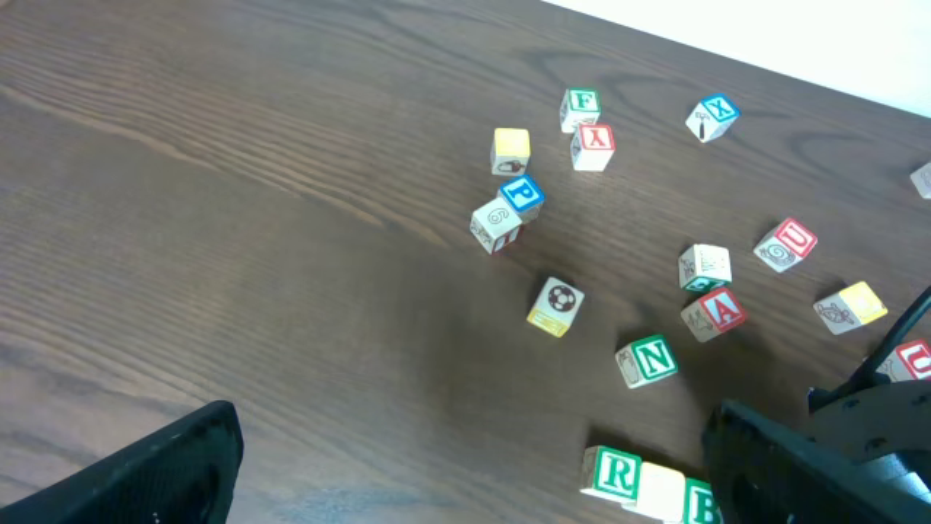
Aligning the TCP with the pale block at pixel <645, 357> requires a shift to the right.
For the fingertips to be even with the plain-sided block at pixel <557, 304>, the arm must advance 23 cm.
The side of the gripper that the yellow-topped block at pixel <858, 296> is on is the right.
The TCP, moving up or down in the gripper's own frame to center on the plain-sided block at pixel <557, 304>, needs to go 11 cm down.
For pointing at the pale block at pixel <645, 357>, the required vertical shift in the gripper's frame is down.
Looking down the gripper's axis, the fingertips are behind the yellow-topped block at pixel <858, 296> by 26 cm.
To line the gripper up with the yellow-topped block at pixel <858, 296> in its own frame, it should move 32 cm to the right and 12 cm down.
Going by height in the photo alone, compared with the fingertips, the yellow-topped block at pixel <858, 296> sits higher.
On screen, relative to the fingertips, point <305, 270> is higher.
